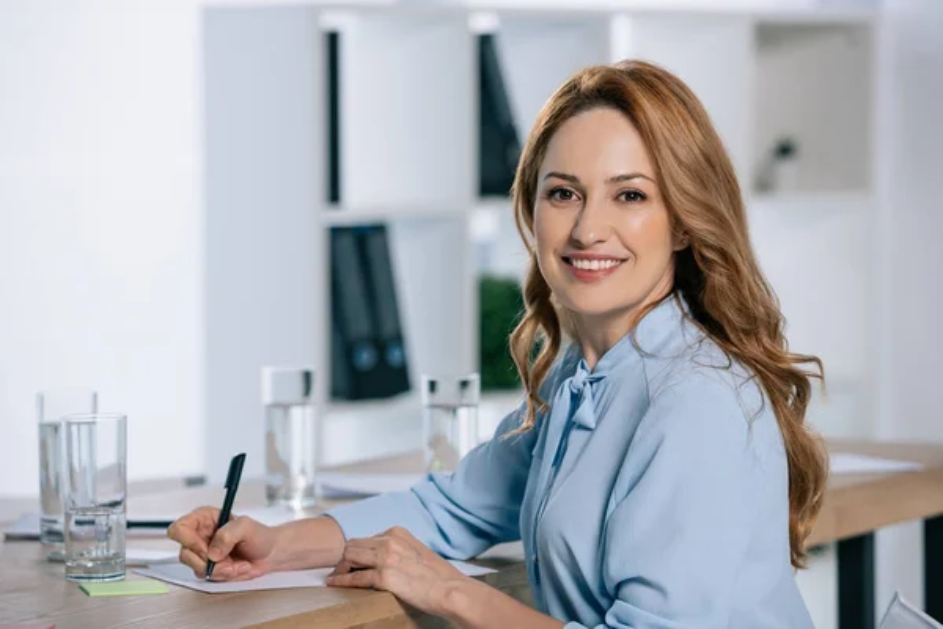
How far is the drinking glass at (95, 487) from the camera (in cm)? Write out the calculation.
Endpoints: (95, 414), (95, 581)
Real span ≈ 14.3 cm
Span in pixels = 581 - 414 = 167 px
Focal length ≈ 2030 px
Distance from the camera = focal length * real span / span in pixels = 2030 * 14.3 / 167 = 173.8 cm
